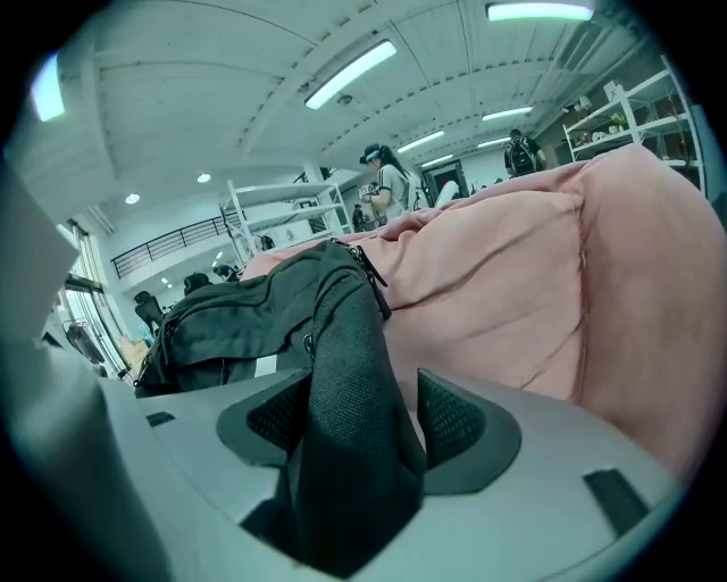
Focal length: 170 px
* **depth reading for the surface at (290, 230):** 529 cm.
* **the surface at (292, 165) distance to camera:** 280 cm.
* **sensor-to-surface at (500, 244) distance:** 12 cm.
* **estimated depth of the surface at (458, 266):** 14 cm.
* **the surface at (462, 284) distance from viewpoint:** 13 cm.
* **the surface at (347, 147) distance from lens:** 325 cm.
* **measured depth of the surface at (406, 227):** 21 cm.
